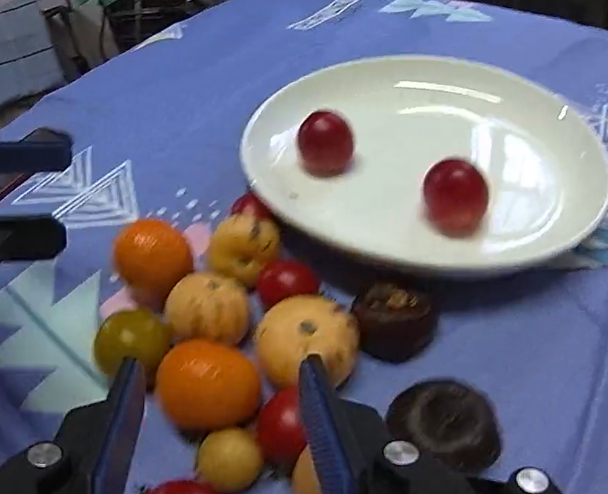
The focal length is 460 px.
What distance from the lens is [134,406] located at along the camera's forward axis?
9.6cm

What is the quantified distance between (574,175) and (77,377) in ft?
1.09

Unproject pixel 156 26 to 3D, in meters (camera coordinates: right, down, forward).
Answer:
(-0.555, -0.883, 1.578)

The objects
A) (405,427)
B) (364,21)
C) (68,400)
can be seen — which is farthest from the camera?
(364,21)

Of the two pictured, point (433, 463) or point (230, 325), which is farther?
point (230, 325)

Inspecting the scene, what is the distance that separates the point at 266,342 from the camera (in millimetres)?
193

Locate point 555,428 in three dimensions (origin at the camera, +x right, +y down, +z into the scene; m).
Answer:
(0.116, 0.078, 0.168)

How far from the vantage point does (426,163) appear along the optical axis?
1.013ft

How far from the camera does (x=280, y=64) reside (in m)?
0.47

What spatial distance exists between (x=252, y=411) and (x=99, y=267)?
160mm

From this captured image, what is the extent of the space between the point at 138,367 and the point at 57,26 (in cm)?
291.3

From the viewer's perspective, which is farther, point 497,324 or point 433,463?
point 497,324

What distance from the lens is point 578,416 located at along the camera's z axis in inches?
6.59

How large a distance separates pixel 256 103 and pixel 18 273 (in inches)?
10.28

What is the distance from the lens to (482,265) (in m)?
0.20

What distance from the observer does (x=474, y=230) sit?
0.841 feet

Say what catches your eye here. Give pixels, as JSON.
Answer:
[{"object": "pale orange fruit", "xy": [311, 492]}]

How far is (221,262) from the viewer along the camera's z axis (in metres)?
0.24
